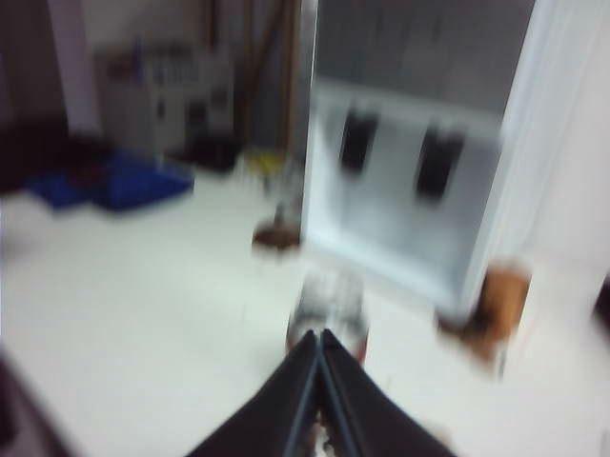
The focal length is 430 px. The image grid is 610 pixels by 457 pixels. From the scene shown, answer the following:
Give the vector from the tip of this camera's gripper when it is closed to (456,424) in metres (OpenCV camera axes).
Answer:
(0.138, 0.137, 0.289)

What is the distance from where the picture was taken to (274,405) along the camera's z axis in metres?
0.079

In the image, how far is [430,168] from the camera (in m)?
0.474

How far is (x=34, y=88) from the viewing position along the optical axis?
3316 millimetres

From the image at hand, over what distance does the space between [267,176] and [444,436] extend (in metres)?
0.579

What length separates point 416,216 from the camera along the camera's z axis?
55.6 centimetres

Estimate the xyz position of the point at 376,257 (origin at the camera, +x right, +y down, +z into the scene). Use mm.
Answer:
(91, 41, 591)

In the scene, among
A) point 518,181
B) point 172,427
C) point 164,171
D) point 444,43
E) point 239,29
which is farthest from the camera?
point 239,29

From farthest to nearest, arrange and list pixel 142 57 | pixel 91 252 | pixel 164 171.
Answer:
1. pixel 142 57
2. pixel 164 171
3. pixel 91 252

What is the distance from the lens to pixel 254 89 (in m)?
2.255

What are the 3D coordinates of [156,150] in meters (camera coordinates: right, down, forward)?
(-0.694, -0.348, 1.964)

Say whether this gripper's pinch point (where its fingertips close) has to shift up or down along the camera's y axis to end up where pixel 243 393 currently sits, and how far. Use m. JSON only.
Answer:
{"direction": "down", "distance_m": 0.113}

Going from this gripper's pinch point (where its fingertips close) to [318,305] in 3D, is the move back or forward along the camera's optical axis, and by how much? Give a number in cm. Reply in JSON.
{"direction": "forward", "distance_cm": 21.9}

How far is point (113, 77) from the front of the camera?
6.408 feet

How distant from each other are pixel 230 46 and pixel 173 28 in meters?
0.286

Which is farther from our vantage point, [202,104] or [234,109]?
[234,109]

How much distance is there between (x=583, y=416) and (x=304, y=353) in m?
0.433

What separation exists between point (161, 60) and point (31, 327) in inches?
65.50

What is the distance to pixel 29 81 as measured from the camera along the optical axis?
10.801ft

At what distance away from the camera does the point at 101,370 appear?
1.326 ft

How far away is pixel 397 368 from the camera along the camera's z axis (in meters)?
0.437

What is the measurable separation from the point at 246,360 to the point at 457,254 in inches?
11.30

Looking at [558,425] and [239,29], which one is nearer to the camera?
[558,425]

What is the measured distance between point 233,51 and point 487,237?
6.897 feet

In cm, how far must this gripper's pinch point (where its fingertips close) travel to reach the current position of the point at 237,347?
36.4

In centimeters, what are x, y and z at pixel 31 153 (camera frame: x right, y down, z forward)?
(-180.1, -47.9, 281.7)

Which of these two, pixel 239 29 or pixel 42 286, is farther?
pixel 239 29
